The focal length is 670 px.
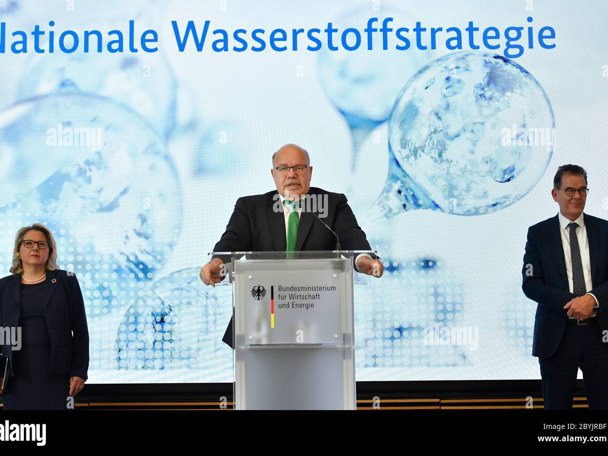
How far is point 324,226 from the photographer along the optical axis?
138 inches

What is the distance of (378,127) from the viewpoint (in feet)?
14.7

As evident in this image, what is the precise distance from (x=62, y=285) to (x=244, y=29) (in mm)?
2064

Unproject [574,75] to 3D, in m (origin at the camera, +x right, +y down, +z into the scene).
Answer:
(1.80, -1.01, 4.46)

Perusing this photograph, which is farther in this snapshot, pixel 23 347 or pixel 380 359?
pixel 380 359

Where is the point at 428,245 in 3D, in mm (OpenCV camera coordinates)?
(826, 113, 4442)

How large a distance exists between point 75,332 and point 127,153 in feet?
4.21

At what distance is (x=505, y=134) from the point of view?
445cm

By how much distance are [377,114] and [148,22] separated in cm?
167

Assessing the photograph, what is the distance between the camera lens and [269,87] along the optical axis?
4522 mm

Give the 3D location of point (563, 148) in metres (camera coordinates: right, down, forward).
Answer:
(1.71, -0.52, 4.43)

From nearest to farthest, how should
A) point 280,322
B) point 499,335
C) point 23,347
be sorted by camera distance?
point 280,322
point 23,347
point 499,335

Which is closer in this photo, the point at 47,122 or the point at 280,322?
the point at 280,322

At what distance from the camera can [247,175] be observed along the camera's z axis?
4498mm

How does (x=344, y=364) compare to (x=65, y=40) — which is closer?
(x=344, y=364)

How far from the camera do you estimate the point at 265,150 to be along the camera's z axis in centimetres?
451

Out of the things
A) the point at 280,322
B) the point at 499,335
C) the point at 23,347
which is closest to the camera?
the point at 280,322

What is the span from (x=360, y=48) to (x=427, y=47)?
0.45 metres

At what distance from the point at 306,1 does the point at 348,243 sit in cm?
197

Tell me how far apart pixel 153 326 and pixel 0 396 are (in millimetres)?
1171

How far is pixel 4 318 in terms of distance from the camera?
3749 millimetres

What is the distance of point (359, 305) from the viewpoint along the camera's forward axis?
4.45 metres
